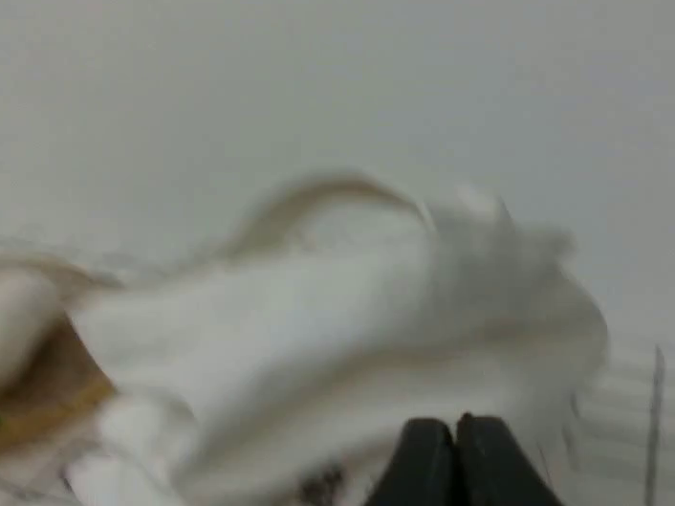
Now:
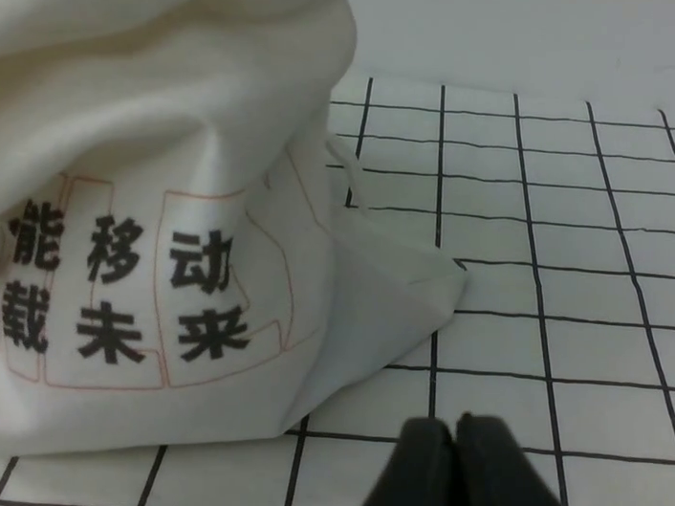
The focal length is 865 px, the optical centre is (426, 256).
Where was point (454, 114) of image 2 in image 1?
[671, 384]
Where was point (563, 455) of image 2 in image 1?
out of view
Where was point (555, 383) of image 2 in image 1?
out of view
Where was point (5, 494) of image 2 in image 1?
out of view
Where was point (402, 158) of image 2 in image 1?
[618, 422]
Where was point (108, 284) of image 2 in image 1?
out of view
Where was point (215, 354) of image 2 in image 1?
out of view
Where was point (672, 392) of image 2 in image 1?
out of view
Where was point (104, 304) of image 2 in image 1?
out of view
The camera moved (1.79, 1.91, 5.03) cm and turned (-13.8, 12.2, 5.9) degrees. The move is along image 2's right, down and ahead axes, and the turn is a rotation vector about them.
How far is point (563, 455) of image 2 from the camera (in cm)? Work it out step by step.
Match in image 1: out of view, so can't triangulate
Estimated depth ≈ 32.2 cm
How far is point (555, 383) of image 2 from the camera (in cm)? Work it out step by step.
Match in image 1: out of view, so can't triangulate
Estimated depth ≈ 35.3 cm
